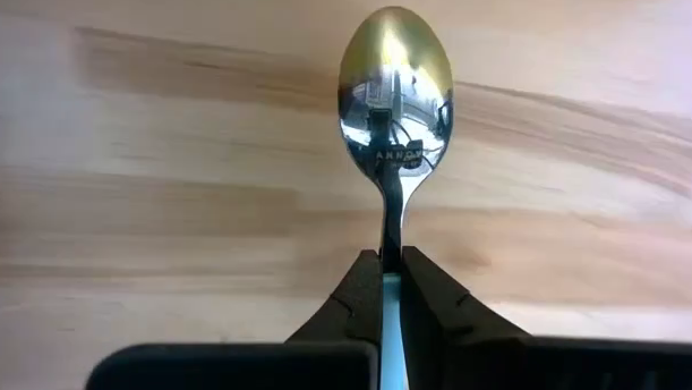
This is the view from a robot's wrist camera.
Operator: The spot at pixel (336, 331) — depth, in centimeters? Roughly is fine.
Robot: 6 cm
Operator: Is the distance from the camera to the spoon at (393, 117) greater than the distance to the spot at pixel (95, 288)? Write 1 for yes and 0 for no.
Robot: 0
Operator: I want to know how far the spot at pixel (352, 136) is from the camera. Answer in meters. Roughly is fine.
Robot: 0.10 m
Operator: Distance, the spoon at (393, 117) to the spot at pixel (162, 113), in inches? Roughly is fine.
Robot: 3 in
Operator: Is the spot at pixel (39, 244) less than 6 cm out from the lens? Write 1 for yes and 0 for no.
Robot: 0
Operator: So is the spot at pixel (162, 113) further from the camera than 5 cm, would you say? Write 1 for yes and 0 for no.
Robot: 1
